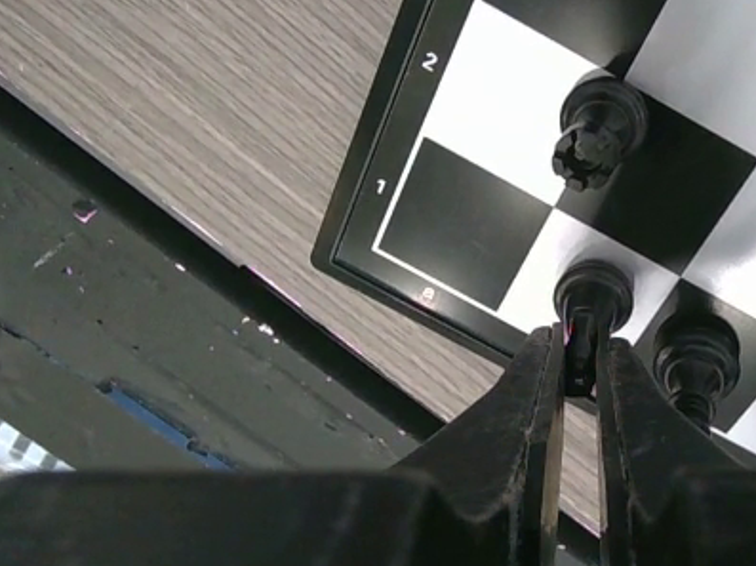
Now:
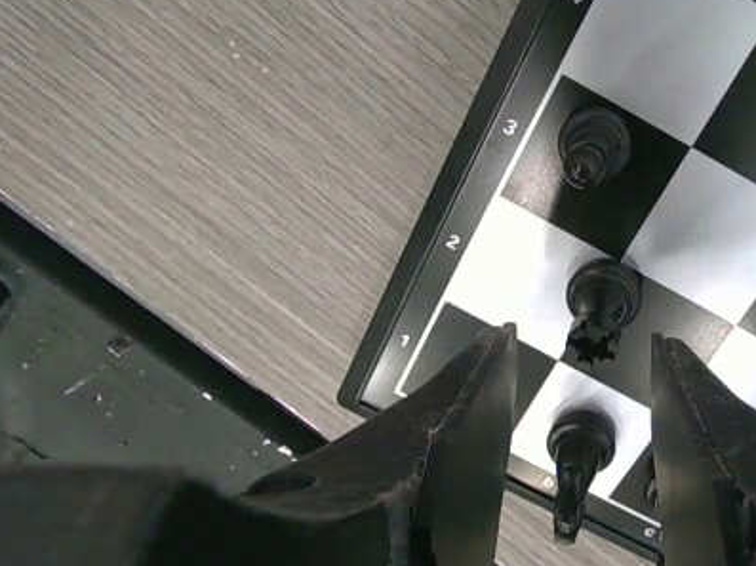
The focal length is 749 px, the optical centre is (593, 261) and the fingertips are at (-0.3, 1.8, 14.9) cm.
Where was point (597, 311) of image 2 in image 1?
[593, 123]
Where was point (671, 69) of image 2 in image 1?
out of view
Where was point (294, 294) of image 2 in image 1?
[265, 145]
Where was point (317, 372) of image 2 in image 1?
[294, 237]
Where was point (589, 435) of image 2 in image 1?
[602, 283]
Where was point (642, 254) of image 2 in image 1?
[649, 71]
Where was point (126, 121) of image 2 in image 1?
out of view
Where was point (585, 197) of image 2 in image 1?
out of view
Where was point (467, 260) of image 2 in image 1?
[446, 83]
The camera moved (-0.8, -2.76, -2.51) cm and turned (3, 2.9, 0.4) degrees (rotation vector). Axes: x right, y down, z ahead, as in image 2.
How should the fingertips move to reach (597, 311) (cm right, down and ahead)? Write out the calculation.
Same point in image 1: (593, 123)
Lens distortion: small
With the camera's turn undone = (593, 123) rotated by (-3, -2.9, -0.4) degrees = (554, 163)
Disparity in y = 163 - 311 = -148 px
Pixels from centre = 163 - 261 = -98 px
Depth = (focal length × move down - pixels from centre × move ahead) / disparity = (749 × (-2.76) - (-98) × (-2.51)) / (-148) = (-2067.24 - 245.98) / (-148) = -2313.22 / (-148) = 15.6 cm
Right of the camera = (x - centre x) × depth / focal length = (597 - 593) × 15.6 / 749 = 0.1 cm
Down from the camera = (y - centre y) × depth / focal length = (311 - 261) × 15.6 / 749 = 1.0 cm
From the fingertips = (right, down, depth) - fingertips = (0.1, 1.0, 15.6) - (-0.3, 1.8, 14.9) = (0.4, -0.8, 0.7) cm
Between the fingers? maybe
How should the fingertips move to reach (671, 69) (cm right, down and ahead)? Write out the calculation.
Same point in image 1: out of view, so can't triangulate
Estimated depth ≈ 15.3 cm
Right of the camera = (x - centre x) × depth / focal length = (671 - 593) × 15.3 / 749 = 1.6 cm
Down from the camera = (y - centre y) × depth / focal length = (69 - 261) × 15.3 / 749 = -3.9 cm
From the fingertips = (right, down, depth) - fingertips = (1.6, -3.9, 15.3) - (-0.3, 1.8, 14.9) = (1.9, -5.7, 0.4) cm
Between the fingers? no
